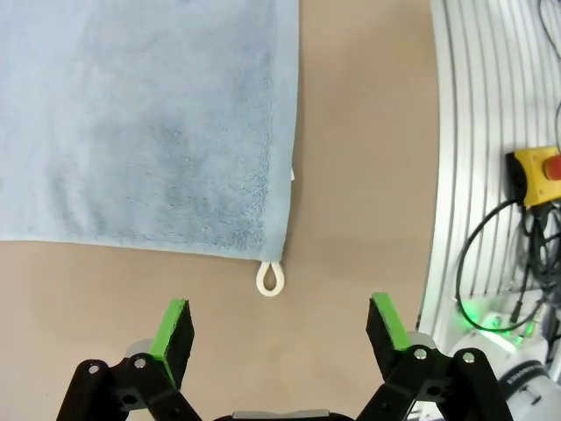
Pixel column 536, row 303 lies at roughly 14.2 in from the camera.
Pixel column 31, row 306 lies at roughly 9.8 in from the camera.
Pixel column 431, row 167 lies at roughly 9.6 in from the camera.
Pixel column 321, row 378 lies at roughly 10.6 in from the camera.
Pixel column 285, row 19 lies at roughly 8.8 in from the camera.
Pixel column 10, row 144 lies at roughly 8.8 in from the camera.
